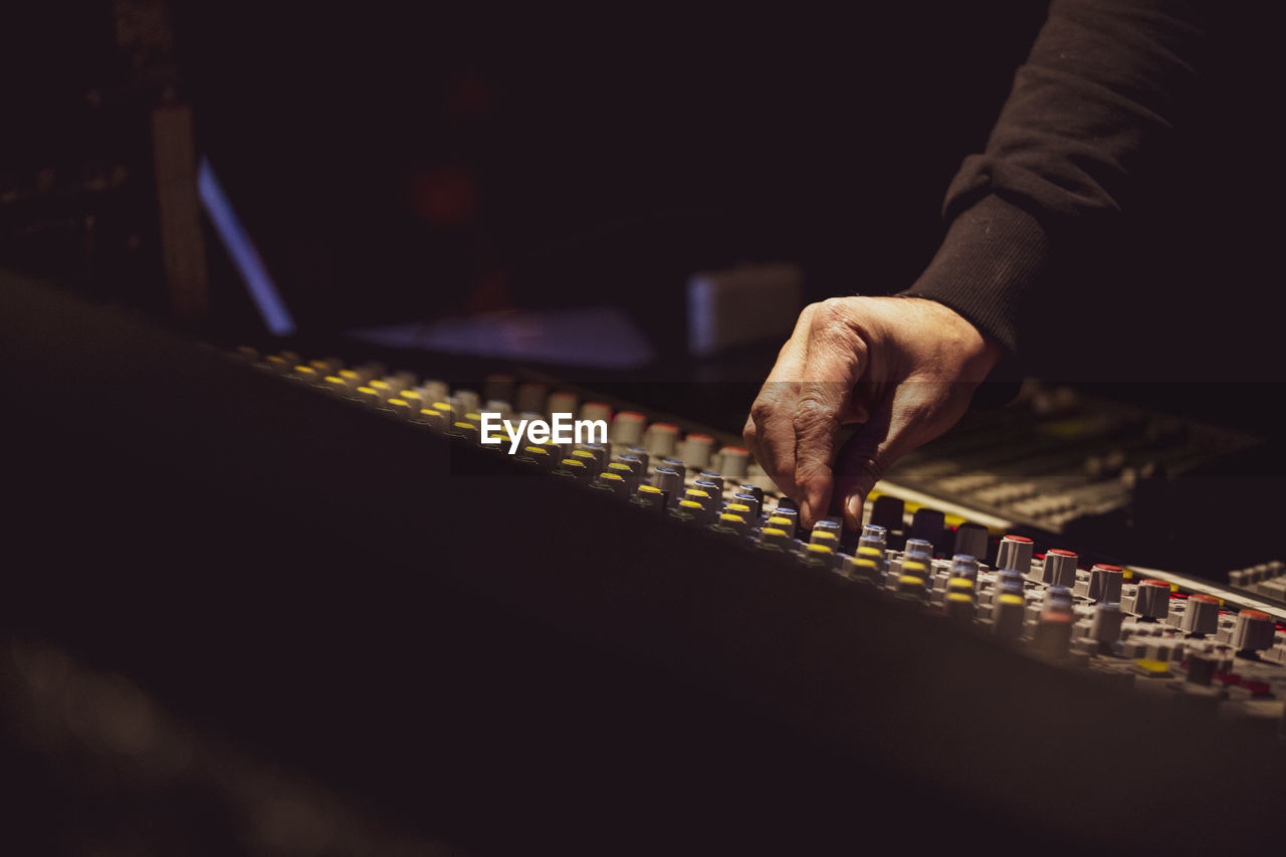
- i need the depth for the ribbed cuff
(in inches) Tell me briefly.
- Roughly 27 in from the viewpoint.
